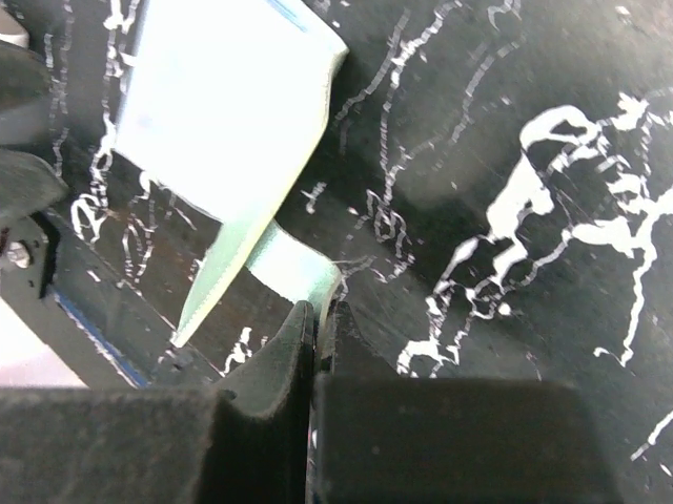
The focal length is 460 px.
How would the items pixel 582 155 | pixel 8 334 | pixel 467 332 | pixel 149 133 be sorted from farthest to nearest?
pixel 8 334
pixel 149 133
pixel 467 332
pixel 582 155

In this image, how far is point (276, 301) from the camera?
0.752 ft

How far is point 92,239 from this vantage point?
0.961ft

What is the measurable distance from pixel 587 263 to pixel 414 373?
86 mm

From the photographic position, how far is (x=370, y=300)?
201 mm

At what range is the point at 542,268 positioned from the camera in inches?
6.33

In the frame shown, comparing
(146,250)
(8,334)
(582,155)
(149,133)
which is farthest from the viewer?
(8,334)

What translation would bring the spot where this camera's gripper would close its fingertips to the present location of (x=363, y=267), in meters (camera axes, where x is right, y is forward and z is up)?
(0.016, 0.049, 0.013)

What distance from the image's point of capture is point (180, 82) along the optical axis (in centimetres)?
21.6

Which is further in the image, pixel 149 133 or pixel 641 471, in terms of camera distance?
pixel 149 133

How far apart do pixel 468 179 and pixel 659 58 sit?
65 millimetres

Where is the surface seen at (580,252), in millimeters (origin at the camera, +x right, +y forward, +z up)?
(83, 153, 0)

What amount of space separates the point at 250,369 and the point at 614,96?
132mm

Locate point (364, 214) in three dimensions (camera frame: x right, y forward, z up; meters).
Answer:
(0.012, 0.190, 0.015)

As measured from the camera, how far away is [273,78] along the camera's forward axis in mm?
189

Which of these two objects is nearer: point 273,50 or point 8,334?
point 273,50

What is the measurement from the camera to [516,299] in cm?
16.9

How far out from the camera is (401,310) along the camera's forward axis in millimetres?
195

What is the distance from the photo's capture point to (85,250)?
0.306m

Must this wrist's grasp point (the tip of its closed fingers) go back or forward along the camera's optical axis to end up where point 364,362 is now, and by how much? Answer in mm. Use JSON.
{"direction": "back", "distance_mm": 59}

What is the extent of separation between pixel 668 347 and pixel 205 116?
0.207 metres

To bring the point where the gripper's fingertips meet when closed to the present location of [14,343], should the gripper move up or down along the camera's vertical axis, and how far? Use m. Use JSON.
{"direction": "down", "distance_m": 0.061}

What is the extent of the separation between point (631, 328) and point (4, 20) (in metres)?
0.346

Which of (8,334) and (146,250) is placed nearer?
(146,250)

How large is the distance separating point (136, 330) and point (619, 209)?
281mm

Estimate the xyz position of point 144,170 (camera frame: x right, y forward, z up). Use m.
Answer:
(-0.104, 0.249, 0.044)

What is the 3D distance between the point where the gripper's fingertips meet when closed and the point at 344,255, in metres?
0.055
